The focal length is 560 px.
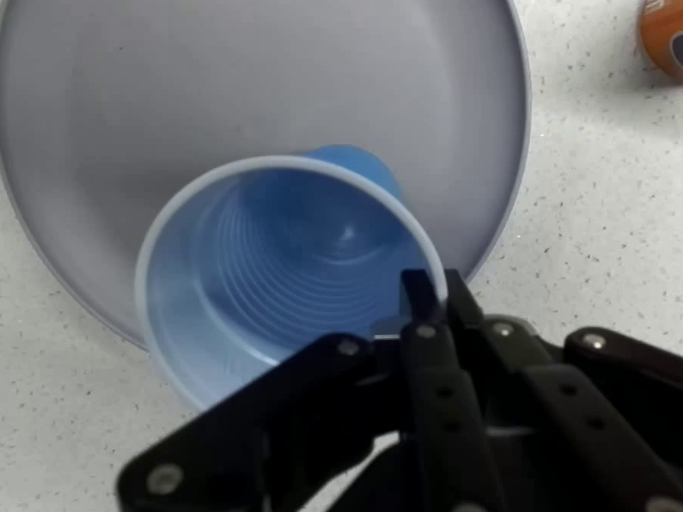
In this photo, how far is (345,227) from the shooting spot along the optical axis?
0.252 m

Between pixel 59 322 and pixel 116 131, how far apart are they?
0.117 m

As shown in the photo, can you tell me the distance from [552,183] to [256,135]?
0.493 ft

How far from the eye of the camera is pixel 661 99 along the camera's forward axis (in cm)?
26.4

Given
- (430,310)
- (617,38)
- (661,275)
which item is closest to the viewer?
(430,310)

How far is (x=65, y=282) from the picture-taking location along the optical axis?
29.5 cm

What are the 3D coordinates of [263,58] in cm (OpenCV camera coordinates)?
(-3.9, -9.8, 27.3)

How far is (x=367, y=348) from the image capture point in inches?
4.74

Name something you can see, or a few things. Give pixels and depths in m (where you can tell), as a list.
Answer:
- tapered blue plastic cup [289, 264]
- round grey plate [258, 71]: 0.275 m

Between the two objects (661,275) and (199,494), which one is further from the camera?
(661,275)

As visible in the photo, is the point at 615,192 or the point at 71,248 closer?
the point at 615,192

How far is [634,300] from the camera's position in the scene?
0.287 m

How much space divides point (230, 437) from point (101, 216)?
23.9 centimetres

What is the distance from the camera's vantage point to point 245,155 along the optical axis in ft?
0.933

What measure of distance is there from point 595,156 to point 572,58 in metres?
0.048

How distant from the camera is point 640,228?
279mm

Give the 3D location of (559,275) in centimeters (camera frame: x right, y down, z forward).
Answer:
(11.1, 1.0, 28.7)

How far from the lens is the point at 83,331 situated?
31.8 cm
